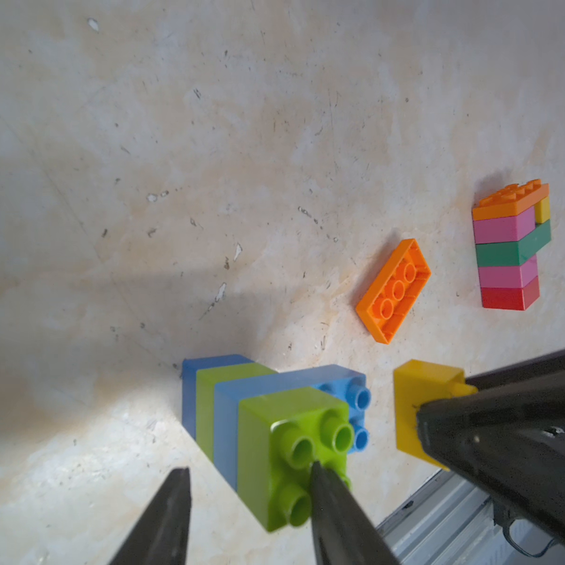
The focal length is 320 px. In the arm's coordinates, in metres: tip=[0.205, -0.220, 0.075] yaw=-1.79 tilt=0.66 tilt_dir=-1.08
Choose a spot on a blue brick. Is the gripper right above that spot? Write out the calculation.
Blue brick: pixel (191, 366)
Going straight down, the gripper lands at: (242, 479)
Offset right in the image: about 0.006 m, after correcting for the viewing angle (in raw pixels, the point is left of the landing spot)
Offset up in the image: about 0.020 m
Image right, in the arm's axes = (cos(yaw), sin(yaw)) = (cos(-1.79), sin(-1.79)) = (-0.217, -0.976)
Image up, in the arm's axes = (-sin(yaw), cos(yaw)) = (0.976, -0.217)
Move = offset right * image right + offset up * image up = 0.006 * (-0.217, -0.976) + 0.020 * (0.976, -0.217) = (0.018, -0.010) m
Target = tip + move = (0.205, -0.220) + (0.018, -0.010) = (0.223, -0.230) m
Distance to move = sqrt(0.018^2 + (-0.010)^2) = 0.021 m
Lined up (within 0.02 m)? 0.021 >= 0.02, so no
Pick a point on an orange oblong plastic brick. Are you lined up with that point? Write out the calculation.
Orange oblong plastic brick: pixel (386, 302)
Going straight down, the gripper lands at: (242, 479)
Offset right in the image: about 0.141 m
Offset up in the image: about 0.042 m
Image right, in the arm's axes = (cos(yaw), sin(yaw)) = (cos(-1.79), sin(-1.79)) = (-0.217, -0.976)
Image up, in the arm's axes = (-sin(yaw), cos(yaw)) = (0.976, -0.217)
Move = offset right * image right + offset up * image up = 0.141 * (-0.217, -0.976) + 0.042 * (0.976, -0.217) = (0.010, -0.147) m
Target = tip + move = (0.205, -0.220) + (0.010, -0.147) = (0.215, -0.367) m
Distance to move = sqrt(0.010^2 + (-0.147)^2) = 0.147 m
Lined up (within 0.02 m)? 0.147 >= 0.02, so no
